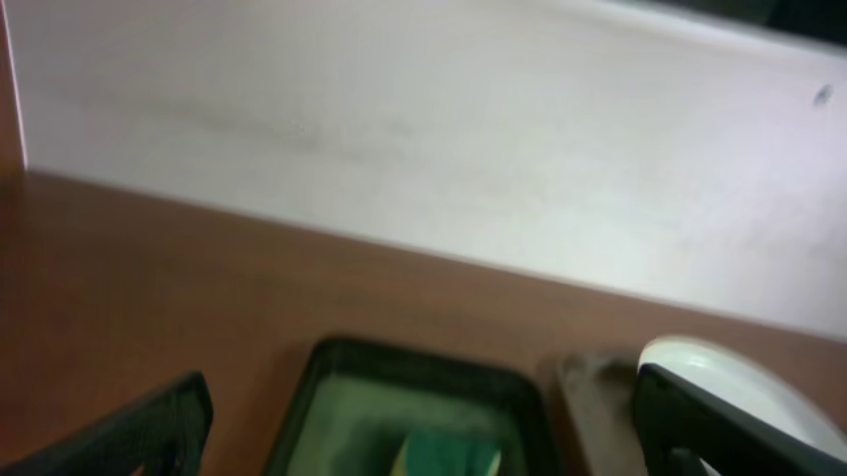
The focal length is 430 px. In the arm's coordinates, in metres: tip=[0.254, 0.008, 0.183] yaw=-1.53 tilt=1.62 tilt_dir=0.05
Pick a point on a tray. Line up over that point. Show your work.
Tray: at (331, 384)
Where the gripper would land: below the picture
Error right in the picture ≈ -0.038 m
Error up in the picture ≈ 0.207 m
Picture right, in the arm's axes = (cos(yaw), sin(yaw)) = (cos(-1.53), sin(-1.53)) = (0.041, -0.999)
Picture up, in the arm's axes = (-sin(yaw), cos(yaw)) = (0.999, 0.041)
Move = error right * picture right + error up * picture up = -0.038 * (0.041, -0.999) + 0.207 * (0.999, 0.041) = (0.205, 0.046) m
Goal = tip + move = (0.254, 0.008) + (0.205, 0.046) = (0.459, 0.054) m
Distance to move = sqrt(0.205^2 + 0.046^2) = 0.210 m
Lined up to begin with (within 0.02 m)? 0.210 >= 0.02, so no
